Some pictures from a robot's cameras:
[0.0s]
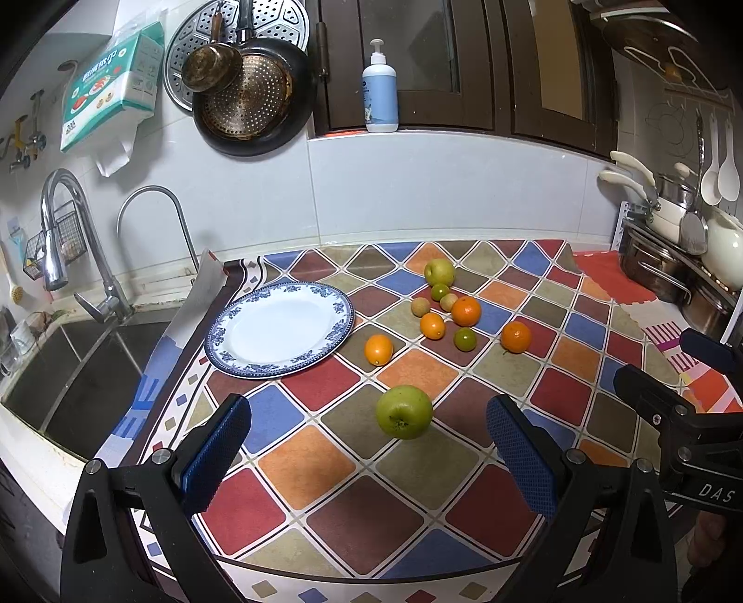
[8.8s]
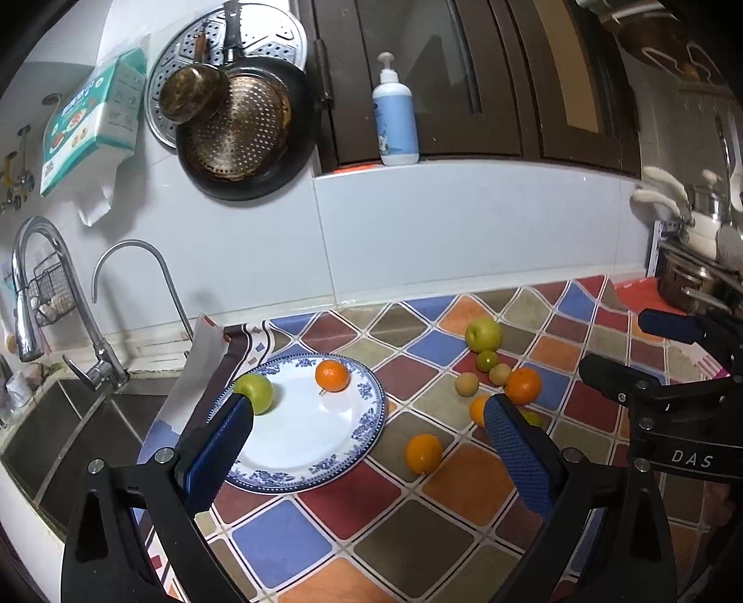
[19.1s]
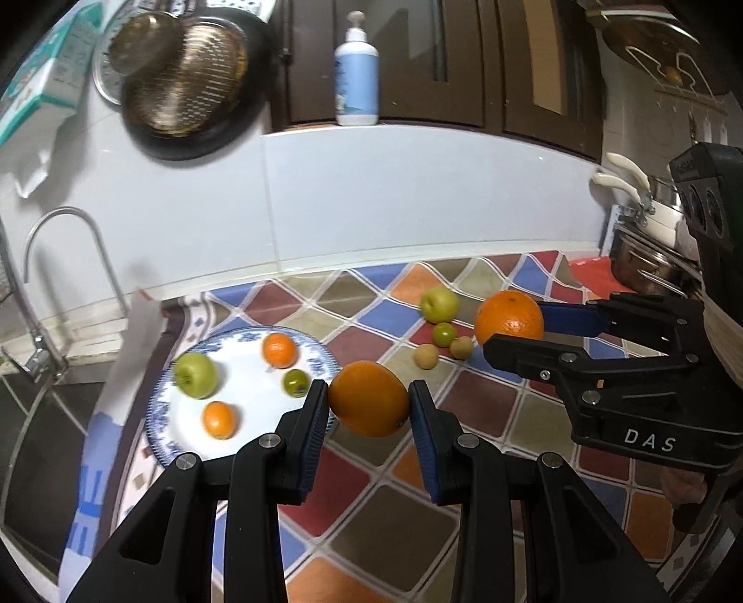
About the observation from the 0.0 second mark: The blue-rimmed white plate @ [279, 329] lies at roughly 39.2 cm from the camera.
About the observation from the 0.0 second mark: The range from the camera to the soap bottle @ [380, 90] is 37.4 cm.
